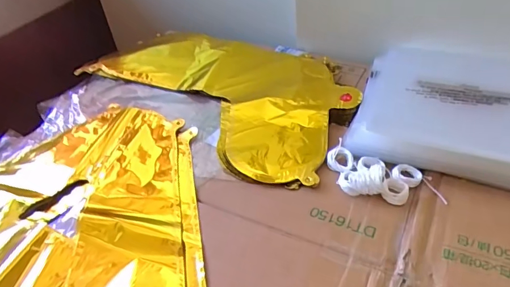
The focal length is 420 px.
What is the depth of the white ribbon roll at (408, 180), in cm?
42.7
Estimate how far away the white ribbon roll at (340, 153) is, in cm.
44.7
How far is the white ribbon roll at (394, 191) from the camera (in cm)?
41.3
